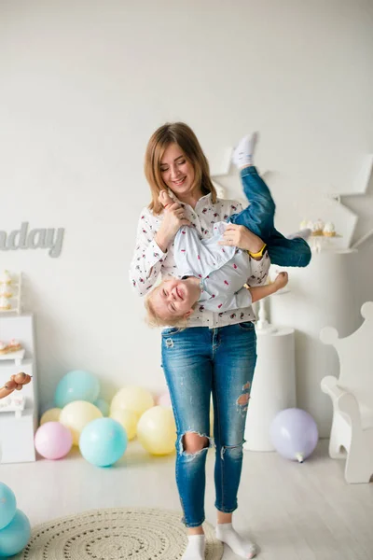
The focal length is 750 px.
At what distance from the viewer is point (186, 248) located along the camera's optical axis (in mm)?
2289

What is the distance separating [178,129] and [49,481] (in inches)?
70.8

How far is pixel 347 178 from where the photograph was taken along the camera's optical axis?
4051 mm

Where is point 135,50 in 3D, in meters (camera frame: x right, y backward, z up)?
(-0.27, -3.91, 1.20)

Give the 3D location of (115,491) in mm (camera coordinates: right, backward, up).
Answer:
(-304, -3178, -900)

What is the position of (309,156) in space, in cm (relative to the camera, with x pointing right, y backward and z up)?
(66, -403, 67)

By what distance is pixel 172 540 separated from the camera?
267 centimetres

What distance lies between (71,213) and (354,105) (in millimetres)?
1632

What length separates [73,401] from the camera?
379 centimetres

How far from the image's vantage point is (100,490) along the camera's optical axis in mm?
3193

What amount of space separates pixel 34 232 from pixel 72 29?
1.08 meters

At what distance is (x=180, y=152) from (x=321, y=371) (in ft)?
6.06

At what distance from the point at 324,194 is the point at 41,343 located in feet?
5.64

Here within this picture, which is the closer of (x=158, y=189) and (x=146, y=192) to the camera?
(x=158, y=189)

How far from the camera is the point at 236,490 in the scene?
2.53 meters

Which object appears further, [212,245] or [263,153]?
[263,153]

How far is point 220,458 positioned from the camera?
2490 millimetres

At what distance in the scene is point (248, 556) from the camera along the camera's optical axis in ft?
8.15

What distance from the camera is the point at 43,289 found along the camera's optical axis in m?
3.98

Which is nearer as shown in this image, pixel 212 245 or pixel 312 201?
pixel 212 245

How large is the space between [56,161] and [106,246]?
52 cm
